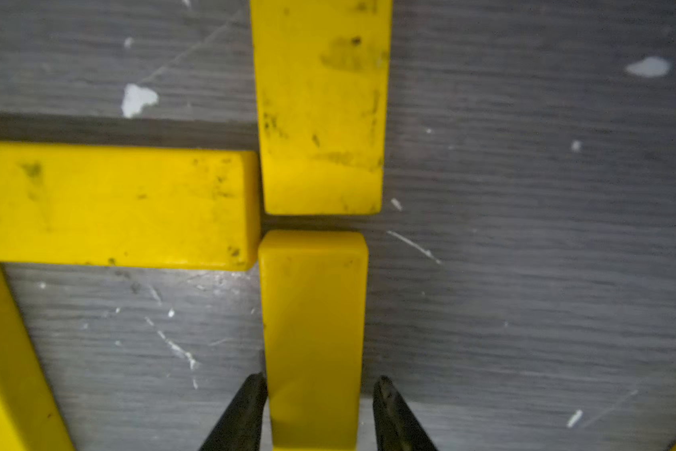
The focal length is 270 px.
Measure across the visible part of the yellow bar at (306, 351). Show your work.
Actual size ≈ 2.6 cm
Endpoints: (265, 351), (362, 351)
Size in the image = 362 - 265 = 97 px
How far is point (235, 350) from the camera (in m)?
0.095
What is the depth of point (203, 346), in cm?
9.4
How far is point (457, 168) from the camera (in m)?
0.075
